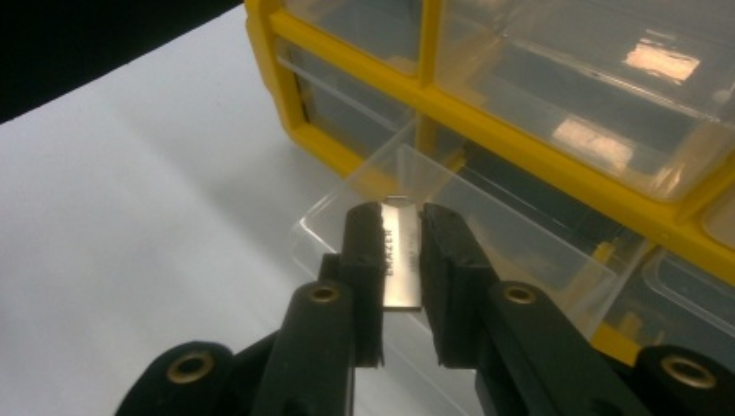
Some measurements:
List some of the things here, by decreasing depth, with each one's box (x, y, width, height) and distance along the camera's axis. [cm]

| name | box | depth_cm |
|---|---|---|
| clear plastic drawer | [277, 42, 137, 116] | 25.3 |
| clear plastic drawer | [605, 250, 130, 121] | 16.7 |
| yellow storage cabinet | [246, 0, 489, 288] | 13.2 |
| clear plastic drawer | [704, 187, 31, 63] | 13.1 |
| clear plastic drawer | [437, 0, 298, 199] | 12.7 |

